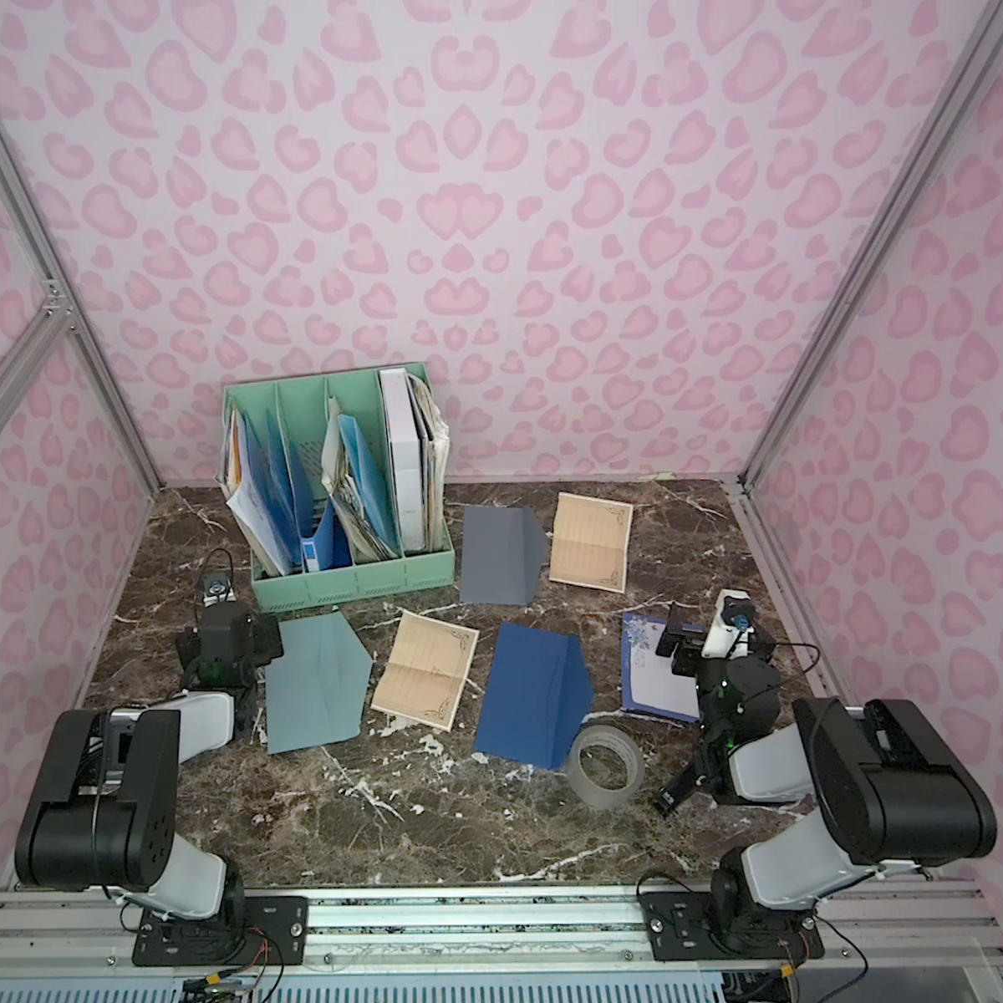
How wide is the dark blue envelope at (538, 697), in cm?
15.5
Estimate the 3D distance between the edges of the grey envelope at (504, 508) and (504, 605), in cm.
20.7
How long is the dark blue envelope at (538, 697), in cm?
21.8
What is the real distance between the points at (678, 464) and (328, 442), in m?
0.72
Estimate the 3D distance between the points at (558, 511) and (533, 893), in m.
0.64
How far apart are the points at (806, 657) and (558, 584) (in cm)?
40.7
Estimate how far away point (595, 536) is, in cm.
114.3
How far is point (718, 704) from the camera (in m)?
0.73
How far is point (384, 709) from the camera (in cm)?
92.4
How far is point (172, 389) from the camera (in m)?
1.11
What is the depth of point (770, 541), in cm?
119.3
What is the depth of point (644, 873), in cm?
78.2
